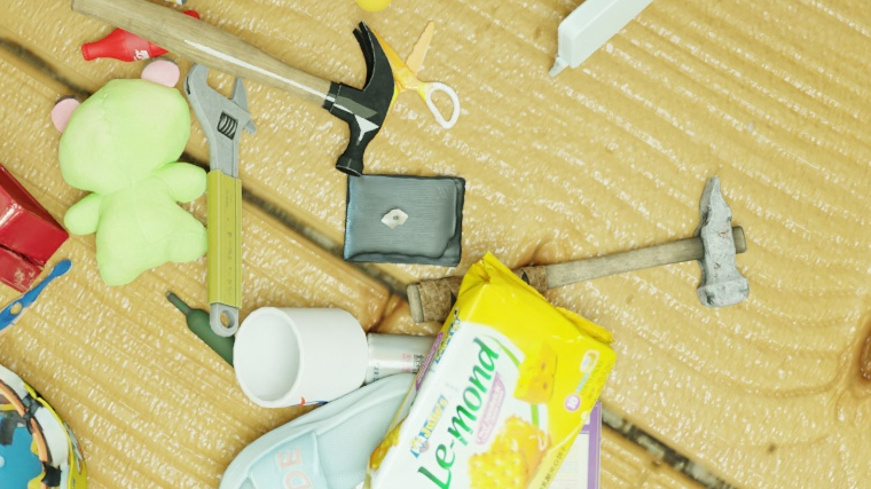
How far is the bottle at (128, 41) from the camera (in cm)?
102.9
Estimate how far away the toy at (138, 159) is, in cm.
100.4
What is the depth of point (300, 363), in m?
0.946
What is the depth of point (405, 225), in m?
1.007
